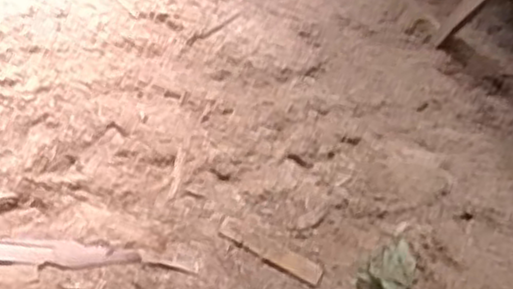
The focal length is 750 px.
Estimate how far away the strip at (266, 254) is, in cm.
129.4
